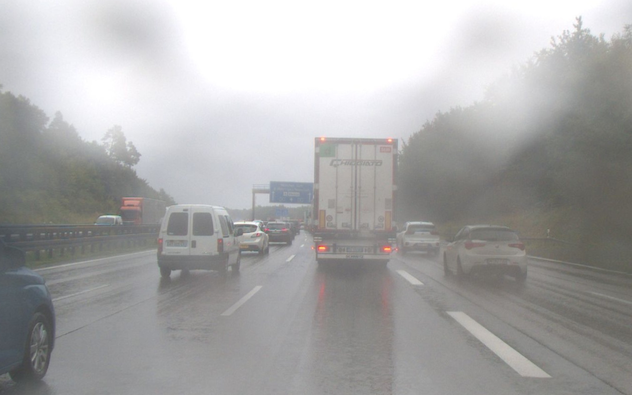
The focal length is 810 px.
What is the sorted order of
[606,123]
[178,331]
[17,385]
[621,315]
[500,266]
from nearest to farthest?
[17,385] < [621,315] < [500,266] < [178,331] < [606,123]

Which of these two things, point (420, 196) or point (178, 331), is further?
point (420, 196)

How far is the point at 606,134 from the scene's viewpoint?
56397mm

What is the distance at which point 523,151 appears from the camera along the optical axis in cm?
7786

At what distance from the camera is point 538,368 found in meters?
8.49

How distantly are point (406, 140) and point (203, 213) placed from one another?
7106mm

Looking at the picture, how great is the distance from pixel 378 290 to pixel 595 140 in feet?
119

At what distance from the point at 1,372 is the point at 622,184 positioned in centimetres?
5664

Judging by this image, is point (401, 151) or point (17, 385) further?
point (401, 151)

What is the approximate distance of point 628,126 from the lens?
59.7 m

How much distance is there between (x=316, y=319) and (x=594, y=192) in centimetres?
4000

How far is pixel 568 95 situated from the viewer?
2389 inches

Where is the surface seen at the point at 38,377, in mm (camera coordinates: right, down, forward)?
(-2491, 1546, 7398)

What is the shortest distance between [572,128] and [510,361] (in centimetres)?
6149

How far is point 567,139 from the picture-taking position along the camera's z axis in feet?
223

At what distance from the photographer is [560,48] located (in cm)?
7593

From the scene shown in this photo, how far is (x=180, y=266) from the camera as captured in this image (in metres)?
21.2

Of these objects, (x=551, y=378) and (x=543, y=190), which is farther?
(x=543, y=190)

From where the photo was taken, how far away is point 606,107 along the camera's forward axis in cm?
5753

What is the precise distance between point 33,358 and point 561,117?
64707 millimetres

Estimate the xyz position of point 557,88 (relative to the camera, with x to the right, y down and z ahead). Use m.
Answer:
(22.15, -9.53, 73.21)

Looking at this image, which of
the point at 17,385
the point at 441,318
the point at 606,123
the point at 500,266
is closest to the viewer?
the point at 17,385

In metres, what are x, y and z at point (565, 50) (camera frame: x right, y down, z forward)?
(23.97, -13.48, 76.77)
